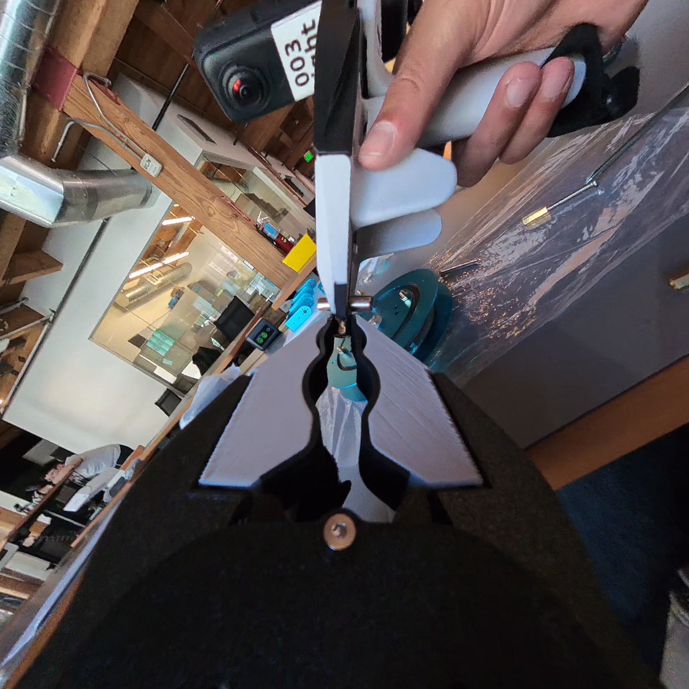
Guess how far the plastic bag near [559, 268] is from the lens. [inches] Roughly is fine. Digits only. 6
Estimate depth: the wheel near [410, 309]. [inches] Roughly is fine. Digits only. 8
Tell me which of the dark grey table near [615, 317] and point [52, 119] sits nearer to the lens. dark grey table near [615, 317]
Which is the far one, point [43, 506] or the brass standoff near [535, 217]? point [43, 506]
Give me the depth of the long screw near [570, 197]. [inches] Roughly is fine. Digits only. 7
